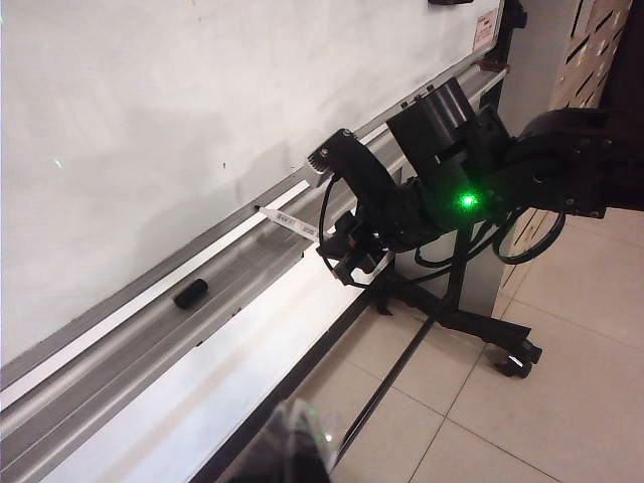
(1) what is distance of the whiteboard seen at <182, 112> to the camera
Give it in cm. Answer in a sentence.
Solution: The depth of the whiteboard seen at <182, 112> is 39.4 cm.
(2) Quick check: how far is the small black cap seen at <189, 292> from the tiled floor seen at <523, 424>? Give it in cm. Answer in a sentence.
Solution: The direct distance between the small black cap seen at <189, 292> and the tiled floor seen at <523, 424> works out to 124.6 cm.
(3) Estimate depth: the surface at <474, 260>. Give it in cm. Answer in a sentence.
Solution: The surface at <474, 260> lies at roughly 143.9 cm from the camera.
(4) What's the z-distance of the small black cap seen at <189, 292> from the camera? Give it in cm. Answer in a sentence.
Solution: The camera's distance to the small black cap seen at <189, 292> comes out to 44.9 cm.
